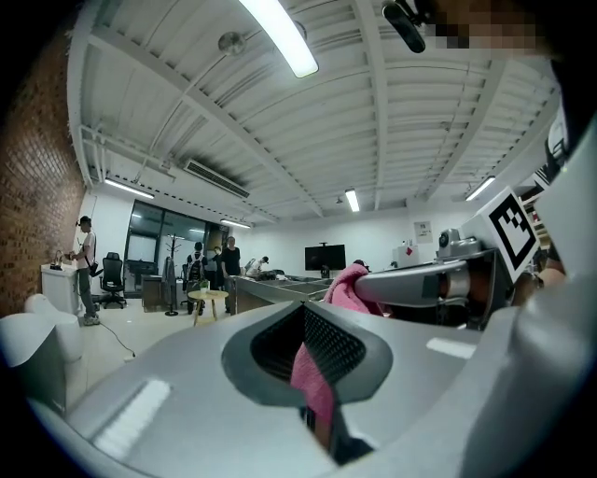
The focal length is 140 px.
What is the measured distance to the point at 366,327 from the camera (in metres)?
0.07

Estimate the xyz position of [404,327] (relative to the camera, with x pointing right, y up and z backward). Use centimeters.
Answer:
(5.7, -5.6, -5.8)

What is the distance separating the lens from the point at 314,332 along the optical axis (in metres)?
0.09

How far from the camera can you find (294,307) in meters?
0.10

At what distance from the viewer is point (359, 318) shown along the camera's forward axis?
0.07 metres

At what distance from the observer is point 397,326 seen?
6.0cm

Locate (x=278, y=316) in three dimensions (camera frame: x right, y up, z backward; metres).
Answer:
(-0.014, -0.058, -0.081)

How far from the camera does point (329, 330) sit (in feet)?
0.24

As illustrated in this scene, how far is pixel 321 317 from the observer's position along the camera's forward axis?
0.272ft

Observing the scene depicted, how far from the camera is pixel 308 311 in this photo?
95 millimetres

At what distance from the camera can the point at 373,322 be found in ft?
0.22

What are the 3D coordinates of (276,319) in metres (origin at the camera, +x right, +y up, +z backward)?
(-0.015, -0.058, -0.077)
